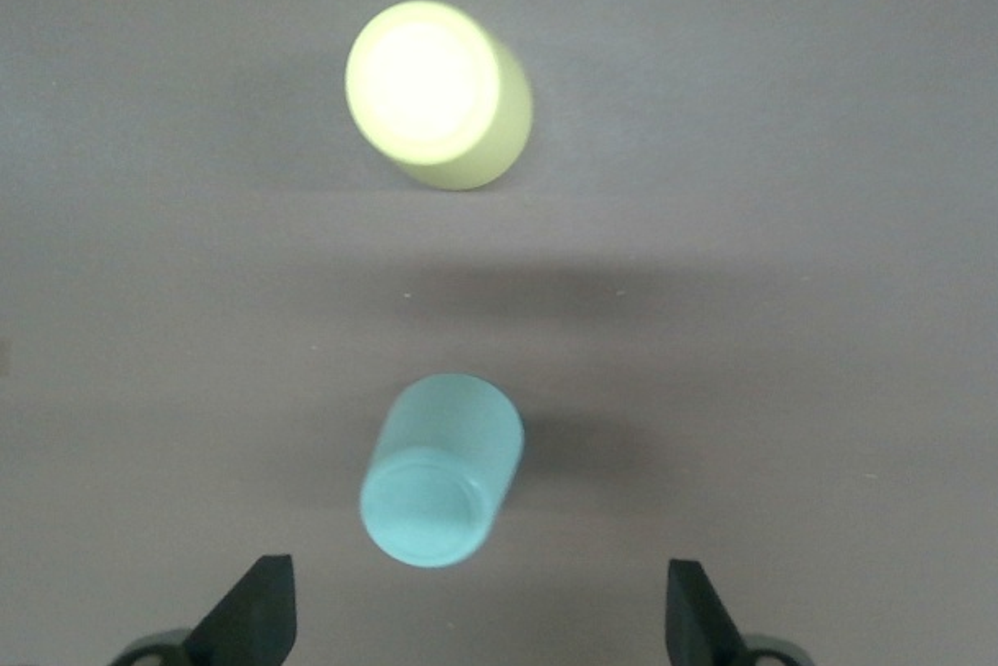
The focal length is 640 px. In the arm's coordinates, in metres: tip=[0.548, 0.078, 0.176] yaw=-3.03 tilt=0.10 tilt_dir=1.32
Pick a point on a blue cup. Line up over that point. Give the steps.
Blue cup: at (449, 447)
Going straight down, the gripper lands at: (516, 385)
Offset right in the image ≈ -0.025 m
Offset up in the image ≈ -0.003 m
Image right, in the arm's axes = (cos(yaw), sin(yaw)) = (cos(-3.03), sin(-3.03)) = (-0.994, -0.111)
Image up, in the arm's axes = (-sin(yaw), cos(yaw)) = (0.111, -0.994)
Move = offset right * image right + offset up * image up = -0.025 * (-0.994, -0.111) + (-0.003) * (0.111, -0.994) = (0.025, 0.006) m
Goal = tip + move = (0.548, 0.078) + (0.025, 0.006) = (0.573, 0.084) m
Distance to move = sqrt(0.025^2 + 0.006^2) = 0.026 m
Lined up before the move (within 0.02 m)? 0.026 >= 0.02, so no
